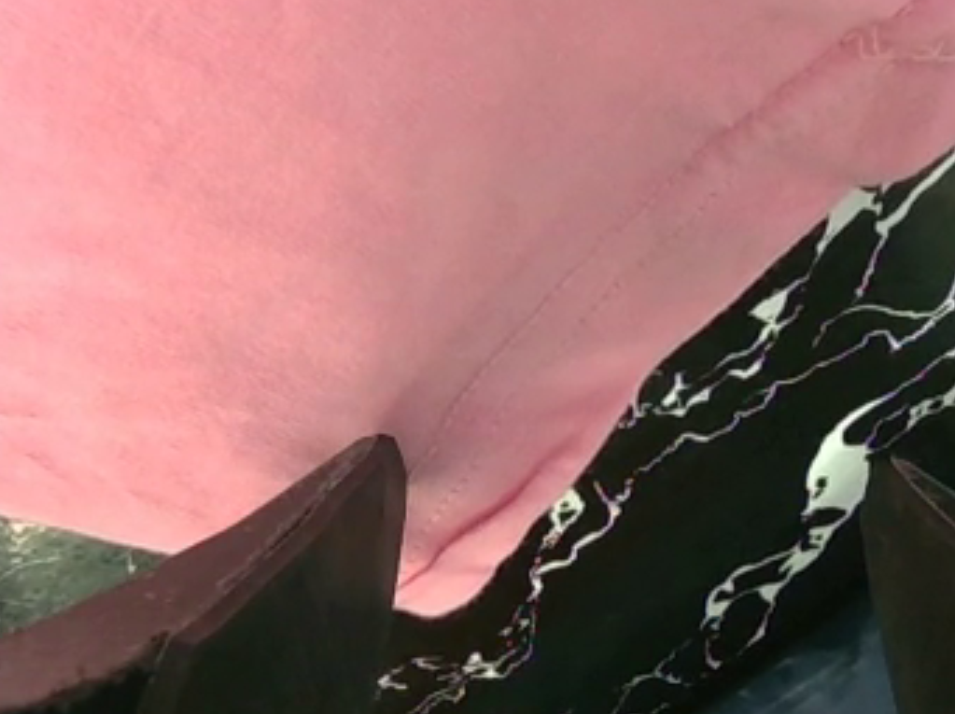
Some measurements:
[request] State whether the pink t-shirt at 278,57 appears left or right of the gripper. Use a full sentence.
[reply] From the hand's current position, the pink t-shirt at 278,57 is to the left.
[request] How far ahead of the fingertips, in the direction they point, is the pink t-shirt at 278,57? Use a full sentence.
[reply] The remaining forward travel before the fingers are even with the pink t-shirt at 278,57 is 1.6 cm.
